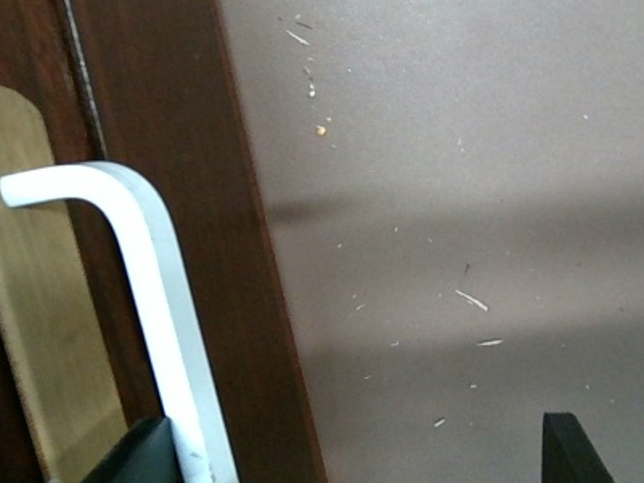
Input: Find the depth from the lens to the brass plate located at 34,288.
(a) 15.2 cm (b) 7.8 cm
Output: a
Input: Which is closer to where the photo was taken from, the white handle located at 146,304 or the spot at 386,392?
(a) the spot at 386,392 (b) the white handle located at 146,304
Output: b
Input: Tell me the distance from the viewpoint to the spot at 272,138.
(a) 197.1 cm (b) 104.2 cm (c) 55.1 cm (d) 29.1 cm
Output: d
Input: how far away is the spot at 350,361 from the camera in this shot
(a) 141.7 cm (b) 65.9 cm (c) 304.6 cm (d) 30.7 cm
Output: d
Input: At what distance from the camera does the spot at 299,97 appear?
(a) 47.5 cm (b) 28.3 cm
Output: b
